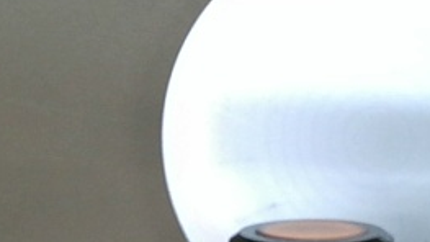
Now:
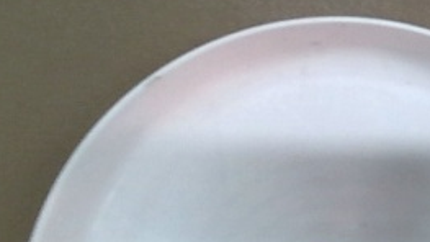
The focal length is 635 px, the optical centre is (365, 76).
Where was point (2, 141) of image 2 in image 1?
[138, 12]
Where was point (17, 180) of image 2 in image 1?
[149, 40]
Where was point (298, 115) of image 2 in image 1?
out of view
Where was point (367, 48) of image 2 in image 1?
out of view
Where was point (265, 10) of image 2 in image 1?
out of view
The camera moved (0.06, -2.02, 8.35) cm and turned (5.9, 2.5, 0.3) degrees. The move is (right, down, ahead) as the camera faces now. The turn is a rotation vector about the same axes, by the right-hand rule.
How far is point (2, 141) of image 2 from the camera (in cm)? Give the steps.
Match in image 1: (138, 12)
Lens distortion: small
Without the rotation = (138, 12) rotated by (-5.9, -2.5, -0.3) degrees = (107, 78)
Shift in x = 107 - 2 = 105 px
Pixels from centre = 107 - 365 = -258 px
Depth = (focal length × move right - pixels from centre × move ahead) / shift = (635 × 0.06 - (-258) × 8.35) / 105 = (38.1 - (-2154.3)) / 105 = 2192.4 / 105 = 20.9 cm
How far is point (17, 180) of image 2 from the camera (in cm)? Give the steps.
Match in image 1: (149, 40)
Lens distortion: small
Without the rotation = (149, 40) rotated by (-5.9, -2.5, -0.3) degrees = (118, 107)
Shift in x = 118 - 17 = 101 px
Pixels from centre = 118 - 365 = -247 px
Depth = (focal length × move right - pixels from centre × move ahead) / shift = (635 × 0.06 - (-247) × 8.35) / 101 = (38.1 - (-2062.45)) / 101 = 2100.55 / 101 = 20.8 cm
